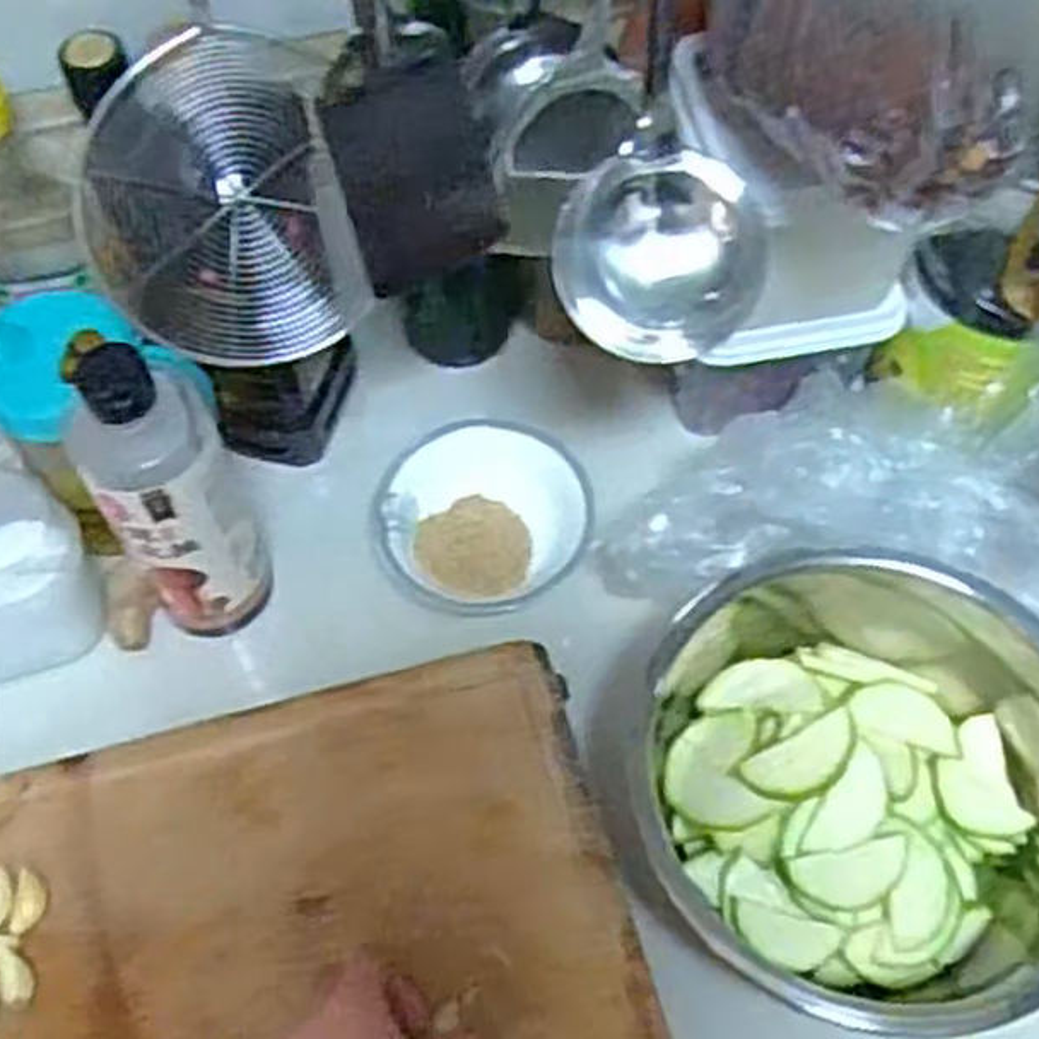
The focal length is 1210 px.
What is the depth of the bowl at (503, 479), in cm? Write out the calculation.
Opposite edges: (369, 517), (595, 517)
True size ~ 13.2 cm
Size in pixels = 595 - 369 = 226 px
Depth = focal length * true size / size in pixels = 1210 * 13.2 / 226 = 70.7 cm
